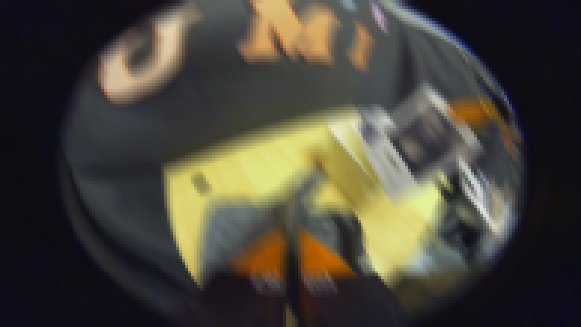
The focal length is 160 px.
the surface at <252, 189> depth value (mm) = 460
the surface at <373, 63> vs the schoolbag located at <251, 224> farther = surface at <373, 63>
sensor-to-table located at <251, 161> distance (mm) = 542
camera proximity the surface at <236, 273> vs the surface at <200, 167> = surface at <236, 273>
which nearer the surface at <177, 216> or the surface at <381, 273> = surface at <381, 273>
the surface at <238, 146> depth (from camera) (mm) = 591
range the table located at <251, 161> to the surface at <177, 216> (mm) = 339
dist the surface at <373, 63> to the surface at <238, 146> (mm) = 908
